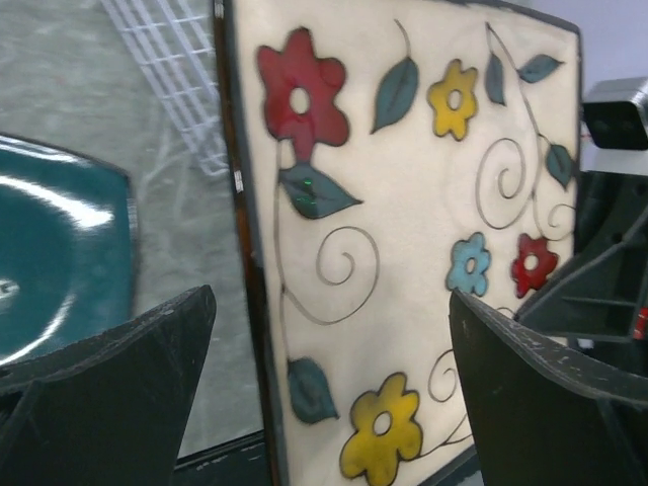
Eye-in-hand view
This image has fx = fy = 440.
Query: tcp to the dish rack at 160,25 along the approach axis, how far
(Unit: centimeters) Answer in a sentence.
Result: In the pointing direction, the distance still to close between the jaws and the dish rack at 160,25 is 31.6 cm.
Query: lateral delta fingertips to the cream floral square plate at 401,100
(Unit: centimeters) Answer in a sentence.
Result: Relative to the jaws, the side-to-side position of the cream floral square plate at 401,100 is 2.5 cm right.
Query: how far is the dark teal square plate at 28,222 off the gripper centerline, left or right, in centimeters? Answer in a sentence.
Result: Relative to the jaws, the side-to-side position of the dark teal square plate at 28,222 is 20.5 cm left.
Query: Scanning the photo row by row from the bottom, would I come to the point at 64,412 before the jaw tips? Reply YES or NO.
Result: YES.
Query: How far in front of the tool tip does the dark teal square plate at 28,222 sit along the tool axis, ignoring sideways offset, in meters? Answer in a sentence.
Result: Only counting the approach direction, the dark teal square plate at 28,222 is forward of the fingertip plane by 0.109 m.
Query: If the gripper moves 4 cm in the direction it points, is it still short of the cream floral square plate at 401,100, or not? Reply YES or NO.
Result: YES
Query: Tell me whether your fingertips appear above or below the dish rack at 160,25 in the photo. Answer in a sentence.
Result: The fingertips appear below the dish rack at 160,25 in the photo.
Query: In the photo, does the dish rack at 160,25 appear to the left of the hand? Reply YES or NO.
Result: YES
